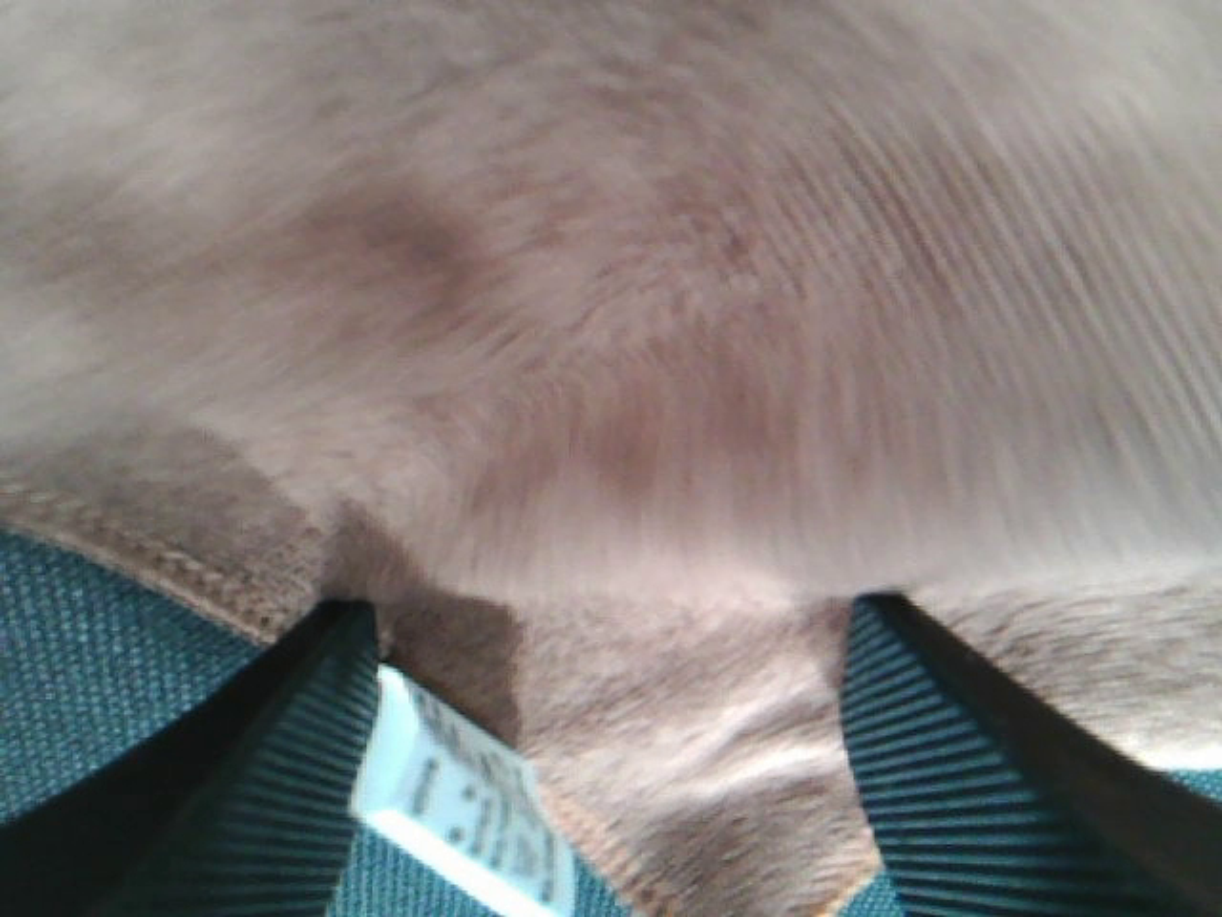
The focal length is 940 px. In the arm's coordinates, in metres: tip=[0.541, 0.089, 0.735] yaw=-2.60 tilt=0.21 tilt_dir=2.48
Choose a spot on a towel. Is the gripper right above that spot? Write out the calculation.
Towel: pixel (632, 346)
Where the gripper would land: (604, 648)
Gap right in the picture ≈ 0.003 m
Gap up in the picture ≈ 0.044 m
Picture right, in the arm's axes = (cos(yaw), sin(yaw)) = (cos(-2.60), sin(-2.60)) = (-0.857, -0.516)
Picture up, in the arm's axes = (-sin(yaw), cos(yaw)) = (0.516, -0.857)
Move = gap right × picture right + gap up × picture up = 0.003 × (-0.857, -0.516) + 0.044 × (0.516, -0.857) = (0.020, -0.039) m
Goal = tip + move = (0.541, 0.089) + (0.020, -0.039) = (0.561, 0.050) m
Length of the move = √(0.020² + (-0.039)²) = 0.044 m
Lined up (within 0.02 m)? 0.044 ≥ 0.02, so no
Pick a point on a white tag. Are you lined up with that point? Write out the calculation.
White tag: pixel (459, 803)
Where the gripper would land: (604, 648)
Gap right in the picture ≈ -0.019 m
Gap up in the picture ≈ -0.008 m
Picture right, in the arm's axes = (cos(yaw), sin(yaw)) = (cos(-2.60), sin(-2.60)) = (-0.857, -0.516)
Picture up, in the arm's axes = (-sin(yaw), cos(yaw)) = (0.516, -0.857)
Move = gap right × picture right + gap up × picture up = -0.019 × (-0.857, -0.516) + (-0.008) × (0.516, -0.857) = (0.012, 0.017) m
Goal = tip + move = (0.541, 0.089) + (0.012, 0.017) = (0.553, 0.106) m
Length of the move = √(0.012² + 0.017²) = 0.021 m
Lined up (within 0.02 m)? 0.021 ≥ 0.02, so no
